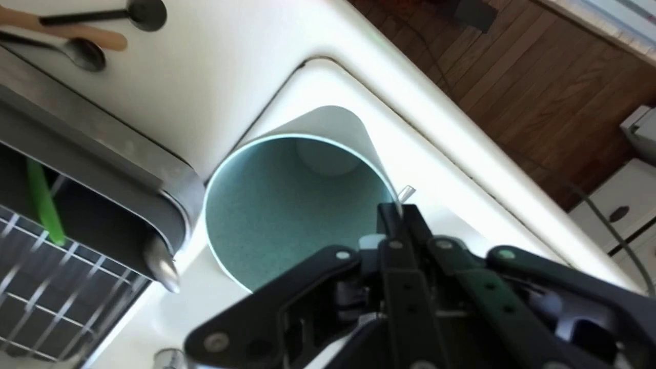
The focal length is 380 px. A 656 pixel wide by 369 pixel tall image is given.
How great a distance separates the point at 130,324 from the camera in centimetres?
50.9

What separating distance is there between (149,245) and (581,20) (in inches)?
25.12

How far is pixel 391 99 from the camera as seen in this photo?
41.2 cm

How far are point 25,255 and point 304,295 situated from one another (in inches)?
17.35

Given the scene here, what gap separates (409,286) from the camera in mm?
98

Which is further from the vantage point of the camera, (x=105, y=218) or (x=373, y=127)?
(x=373, y=127)

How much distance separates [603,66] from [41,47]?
5.522ft

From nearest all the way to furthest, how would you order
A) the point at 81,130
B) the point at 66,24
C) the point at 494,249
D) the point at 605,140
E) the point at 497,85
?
the point at 494,249
the point at 81,130
the point at 66,24
the point at 497,85
the point at 605,140

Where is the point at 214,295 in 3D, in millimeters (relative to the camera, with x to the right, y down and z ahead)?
(-192, 179, 621)

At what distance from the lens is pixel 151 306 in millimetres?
500

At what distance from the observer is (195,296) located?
0.578 meters

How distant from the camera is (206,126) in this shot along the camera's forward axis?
410 mm

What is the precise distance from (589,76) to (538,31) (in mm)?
283

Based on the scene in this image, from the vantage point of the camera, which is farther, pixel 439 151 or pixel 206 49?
pixel 439 151

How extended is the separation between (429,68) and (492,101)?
0.945ft

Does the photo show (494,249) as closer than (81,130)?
Yes

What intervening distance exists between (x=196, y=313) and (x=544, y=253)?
0.516 meters

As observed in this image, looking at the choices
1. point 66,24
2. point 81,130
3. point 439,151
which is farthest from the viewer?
point 439,151

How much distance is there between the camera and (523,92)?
1414mm

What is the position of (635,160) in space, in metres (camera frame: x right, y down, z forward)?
(1.228, -0.108, 1.519)

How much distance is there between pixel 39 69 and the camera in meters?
0.347

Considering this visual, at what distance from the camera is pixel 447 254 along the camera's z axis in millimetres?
123

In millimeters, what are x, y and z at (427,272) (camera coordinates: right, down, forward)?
(32, 28, 124)
